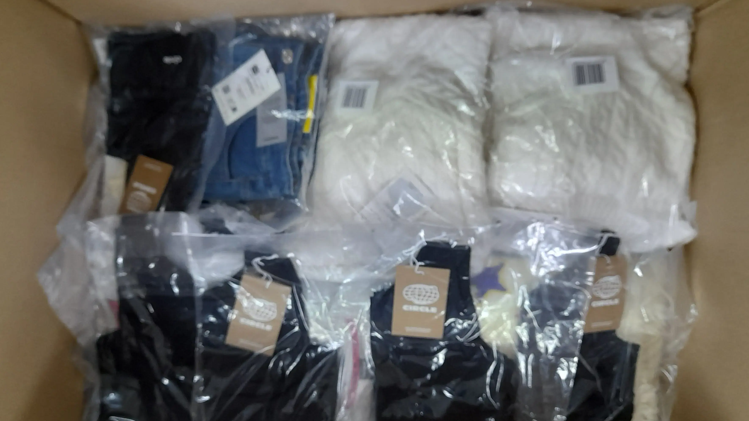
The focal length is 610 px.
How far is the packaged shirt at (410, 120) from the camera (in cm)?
77.8
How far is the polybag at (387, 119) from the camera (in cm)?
77.8
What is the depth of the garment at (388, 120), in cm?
77.8
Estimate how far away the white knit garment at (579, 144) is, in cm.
78.9
